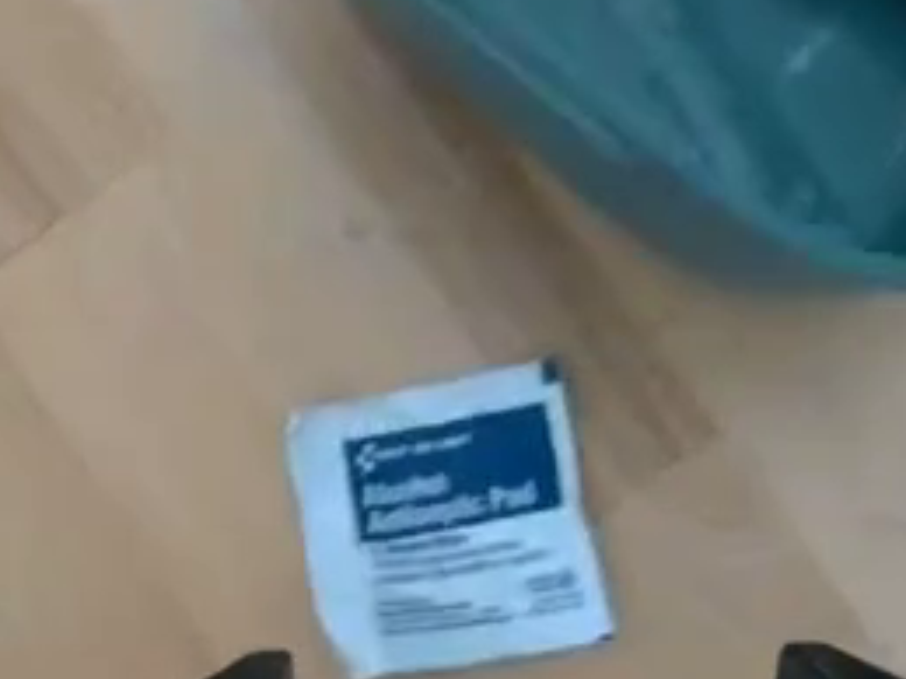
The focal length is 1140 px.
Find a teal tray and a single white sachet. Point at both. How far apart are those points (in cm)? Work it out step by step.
Teal tray: at (834, 103), depth ≈ 18.6 cm
Single white sachet: at (446, 519), depth ≈ 18.7 cm
Offset in the image plane ≈ 9.4 cm
Depth offset = 18.7 - 18.6 = 0.1 cm
Total distance = √(offset in the image plane² + depth offset²) = √(9.4² + 0.1²) = 9.4 cm
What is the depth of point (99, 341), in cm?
19.4
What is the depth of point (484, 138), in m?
0.191
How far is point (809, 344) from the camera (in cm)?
18.6
